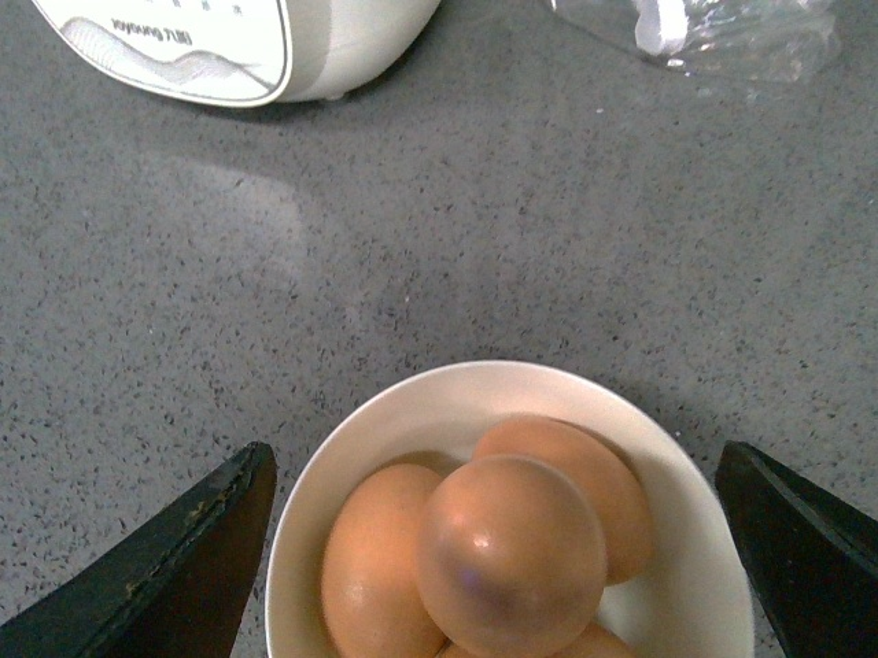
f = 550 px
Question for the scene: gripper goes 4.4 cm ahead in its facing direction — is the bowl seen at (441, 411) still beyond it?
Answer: Yes
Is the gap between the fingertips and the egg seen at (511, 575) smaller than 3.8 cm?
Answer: Yes
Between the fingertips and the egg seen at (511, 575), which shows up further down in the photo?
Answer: The egg seen at (511, 575)
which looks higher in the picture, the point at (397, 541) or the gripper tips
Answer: The gripper tips
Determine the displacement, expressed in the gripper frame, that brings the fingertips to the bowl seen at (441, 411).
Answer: Left 0.8 cm, down 3.4 cm and forward 5.7 cm
